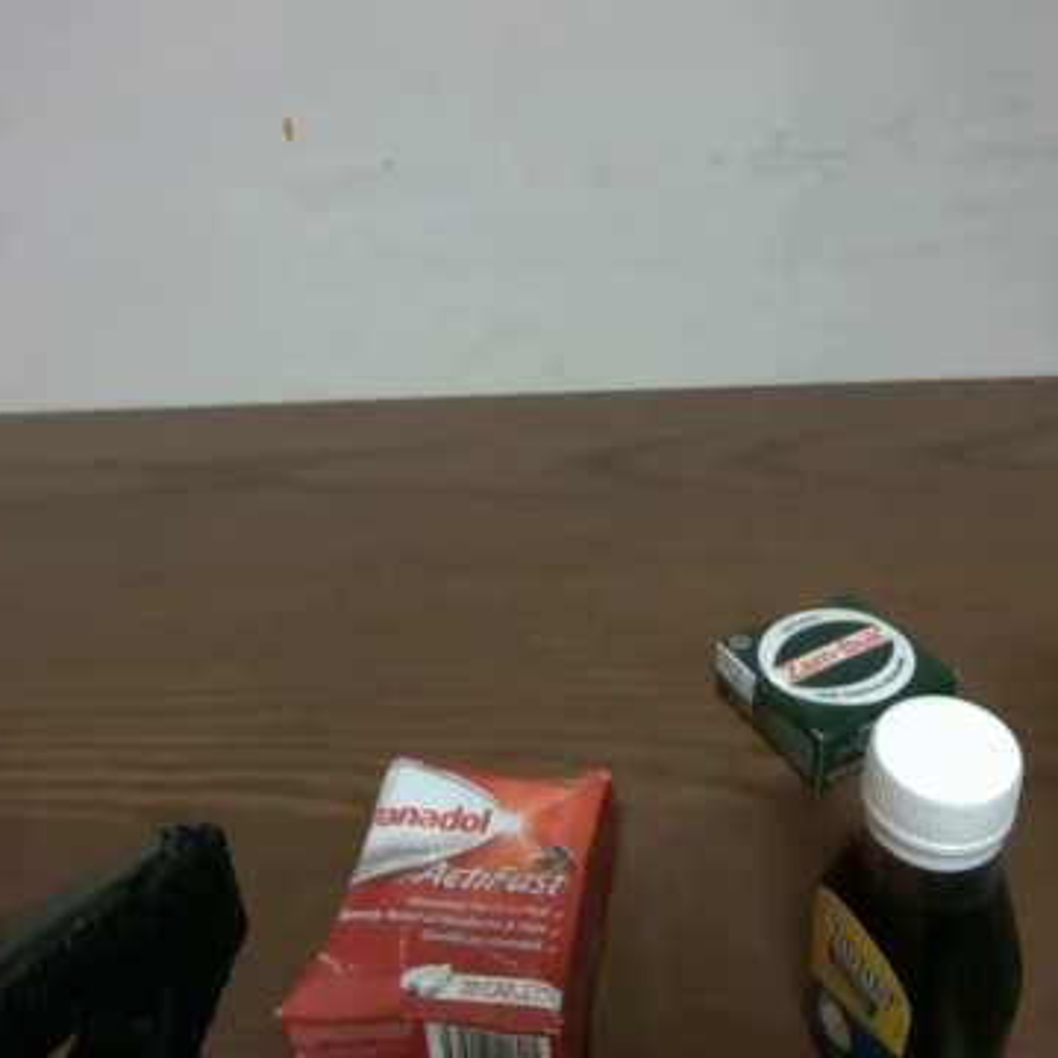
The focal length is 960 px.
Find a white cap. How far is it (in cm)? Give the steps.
Location: (941, 777)
Edges: (943, 697), (943, 871)
Span in the image = 871 - 697 = 174 px
Physical span ≈ 3.4 cm
Depth = focal length × physical span / span in the image = 960 × 3.4 / 174 = 18.8 cm
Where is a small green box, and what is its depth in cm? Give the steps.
Location: (818, 665)
Edges: (766, 737), (886, 620)
Span in the image = √((886 - 766)² + (737 - 620)²) = 168 px
Physical span ≈ 6.3 cm
Depth = focal length × physical span / span in the image = 960 × 6.3 / 168 = 36.0 cm
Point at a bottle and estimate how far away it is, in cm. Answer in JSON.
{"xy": [915, 965], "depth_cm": 19.8}
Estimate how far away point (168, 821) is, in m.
0.326
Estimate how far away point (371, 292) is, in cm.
60.3
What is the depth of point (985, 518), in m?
0.474
